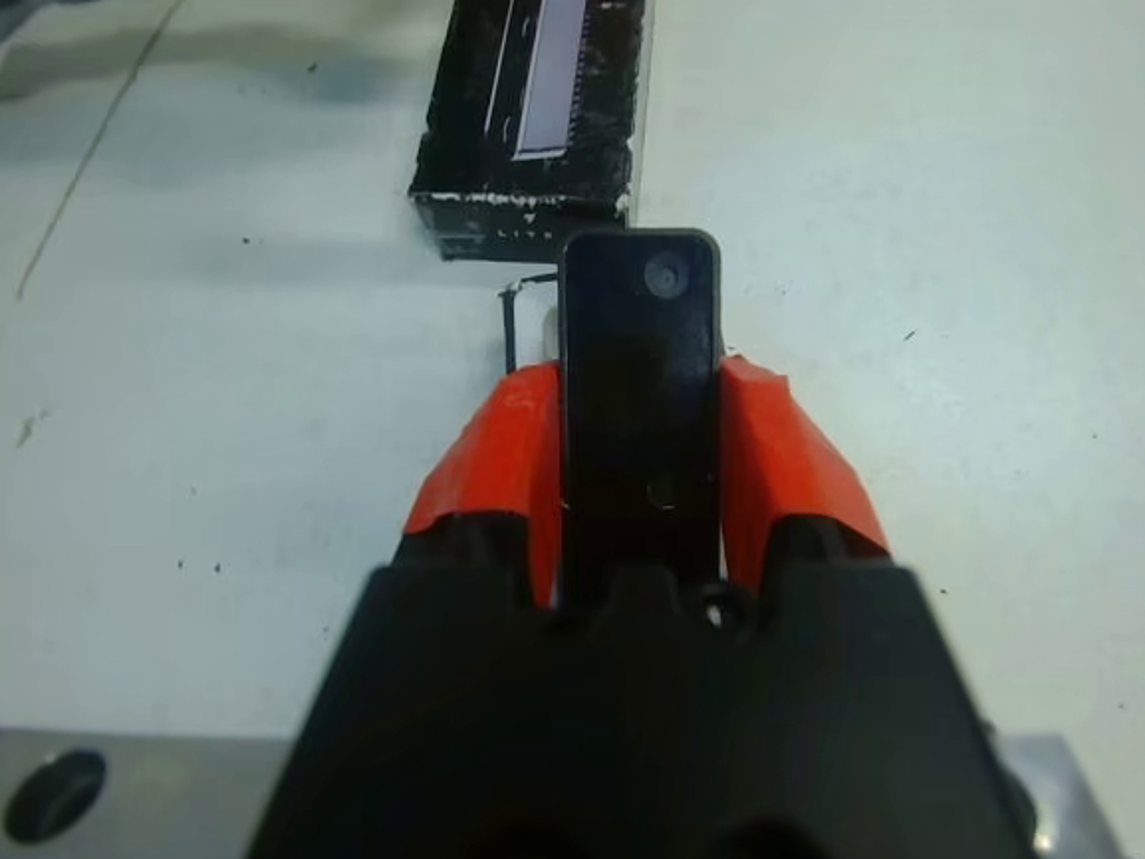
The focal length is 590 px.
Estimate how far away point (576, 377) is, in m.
0.11
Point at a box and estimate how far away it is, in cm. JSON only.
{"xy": [538, 104], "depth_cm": 15.1}
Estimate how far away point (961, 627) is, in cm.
12.7
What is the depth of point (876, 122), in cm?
17.1
